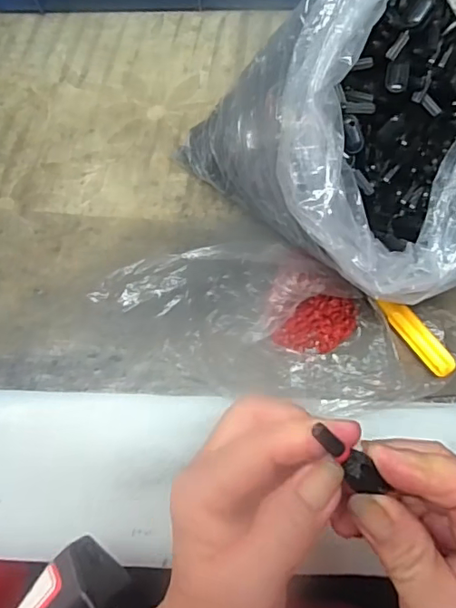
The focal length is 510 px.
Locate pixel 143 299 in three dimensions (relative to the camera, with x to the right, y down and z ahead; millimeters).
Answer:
(-51, -4, 314)

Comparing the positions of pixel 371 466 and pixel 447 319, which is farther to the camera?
pixel 447 319

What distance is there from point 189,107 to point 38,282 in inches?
7.36

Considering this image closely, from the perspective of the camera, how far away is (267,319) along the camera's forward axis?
34.7cm

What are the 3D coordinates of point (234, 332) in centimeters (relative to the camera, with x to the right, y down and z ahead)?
(0.4, 1.7, 34.5)

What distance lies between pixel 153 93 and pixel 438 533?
371mm

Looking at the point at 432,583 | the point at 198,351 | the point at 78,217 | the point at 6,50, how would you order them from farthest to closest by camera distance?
the point at 6,50 → the point at 78,217 → the point at 198,351 → the point at 432,583

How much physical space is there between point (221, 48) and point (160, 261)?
240 mm

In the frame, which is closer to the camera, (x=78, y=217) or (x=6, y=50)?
(x=78, y=217)

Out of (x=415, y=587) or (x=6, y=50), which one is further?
(x=6, y=50)

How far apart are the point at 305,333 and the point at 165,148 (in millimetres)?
188

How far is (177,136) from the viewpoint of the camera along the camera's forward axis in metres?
0.410

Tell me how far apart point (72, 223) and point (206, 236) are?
104mm

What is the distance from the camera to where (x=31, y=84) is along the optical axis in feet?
1.420

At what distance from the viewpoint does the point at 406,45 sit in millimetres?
289

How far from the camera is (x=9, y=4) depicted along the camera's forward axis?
0.442m

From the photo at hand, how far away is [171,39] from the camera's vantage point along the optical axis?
17.30 inches

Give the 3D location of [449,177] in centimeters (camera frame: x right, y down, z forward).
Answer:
(13.0, -7.5, 29.3)

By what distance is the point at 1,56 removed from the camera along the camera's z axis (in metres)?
0.441

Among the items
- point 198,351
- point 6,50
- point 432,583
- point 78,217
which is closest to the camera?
point 432,583

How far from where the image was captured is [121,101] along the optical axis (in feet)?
1.381

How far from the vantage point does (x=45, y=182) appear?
1.327 feet

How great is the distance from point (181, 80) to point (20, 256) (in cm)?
20.0
